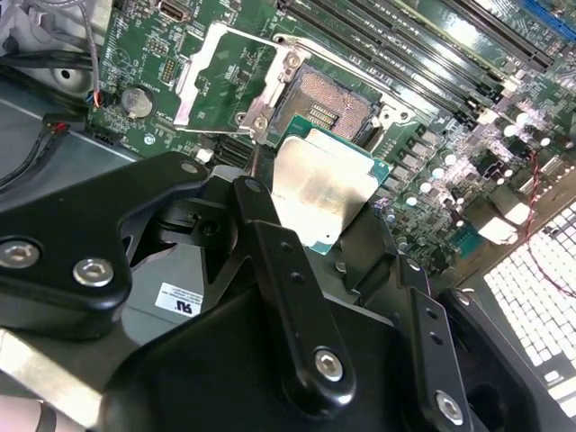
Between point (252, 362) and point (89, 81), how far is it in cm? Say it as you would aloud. Twenty-six centimetres.
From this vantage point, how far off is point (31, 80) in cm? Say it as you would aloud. Twenty-five centimetres.
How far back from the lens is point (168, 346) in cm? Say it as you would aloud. Six centimetres.
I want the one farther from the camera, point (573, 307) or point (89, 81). Point (89, 81).
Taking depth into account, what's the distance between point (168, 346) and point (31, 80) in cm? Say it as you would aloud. Twenty-eight centimetres.
